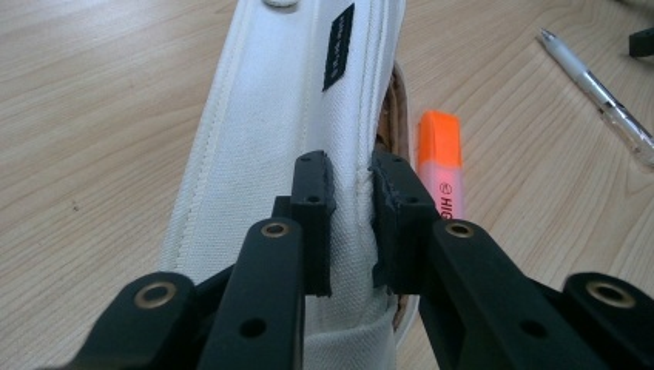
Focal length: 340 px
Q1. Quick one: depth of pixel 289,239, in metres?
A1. It's roughly 0.073 metres from the lens.

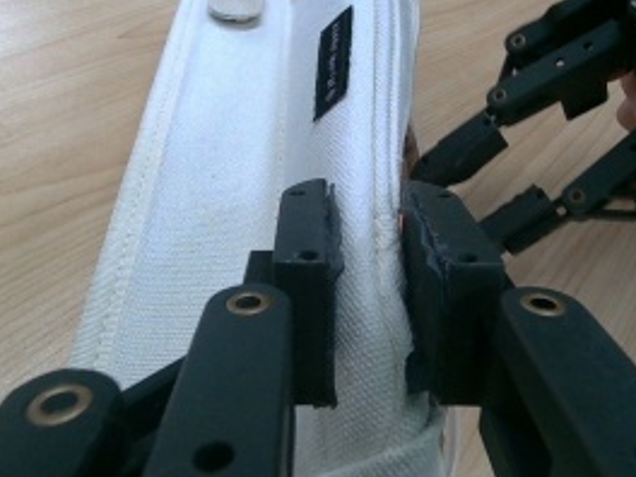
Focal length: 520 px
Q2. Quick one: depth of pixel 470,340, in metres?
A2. It's roughly 0.083 metres from the lens.

